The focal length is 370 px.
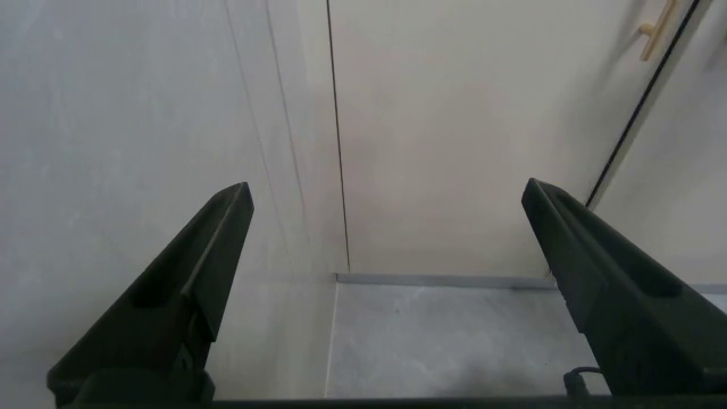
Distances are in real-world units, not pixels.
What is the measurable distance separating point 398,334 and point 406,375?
0.256 ft

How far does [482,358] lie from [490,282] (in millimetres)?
160

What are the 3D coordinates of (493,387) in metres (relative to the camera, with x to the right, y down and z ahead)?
(0.236, 0.326, 0.669)

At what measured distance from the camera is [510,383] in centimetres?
67.1

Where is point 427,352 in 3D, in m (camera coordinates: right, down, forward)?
(0.122, 0.276, 0.708)

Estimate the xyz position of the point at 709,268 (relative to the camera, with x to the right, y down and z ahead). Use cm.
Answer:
(60.5, 10.4, 64.1)

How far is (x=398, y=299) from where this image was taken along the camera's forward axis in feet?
2.551

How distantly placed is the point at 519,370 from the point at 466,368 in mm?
99

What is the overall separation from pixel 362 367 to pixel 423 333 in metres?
0.136

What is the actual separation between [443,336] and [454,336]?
0.073 feet

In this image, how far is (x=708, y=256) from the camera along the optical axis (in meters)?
0.617

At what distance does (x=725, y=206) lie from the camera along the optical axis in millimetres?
540

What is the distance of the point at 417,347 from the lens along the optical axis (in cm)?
71.6

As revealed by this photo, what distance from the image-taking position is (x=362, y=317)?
2.483 feet

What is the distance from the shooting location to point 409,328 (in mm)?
739

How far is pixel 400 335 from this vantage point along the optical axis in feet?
2.401

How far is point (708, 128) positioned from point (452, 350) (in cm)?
52.0

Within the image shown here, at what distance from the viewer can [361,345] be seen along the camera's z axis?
2.362 feet
